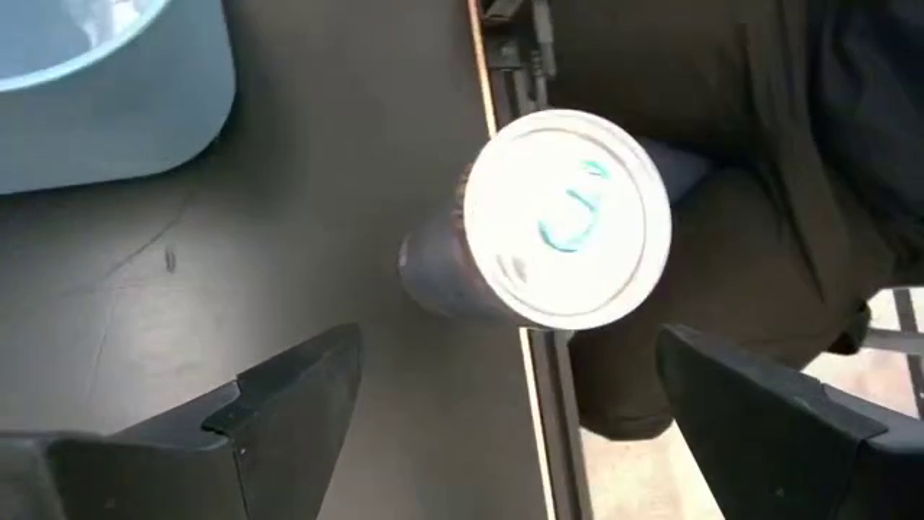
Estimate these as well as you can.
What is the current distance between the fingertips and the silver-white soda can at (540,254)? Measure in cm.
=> 2.4cm from the fingertips.
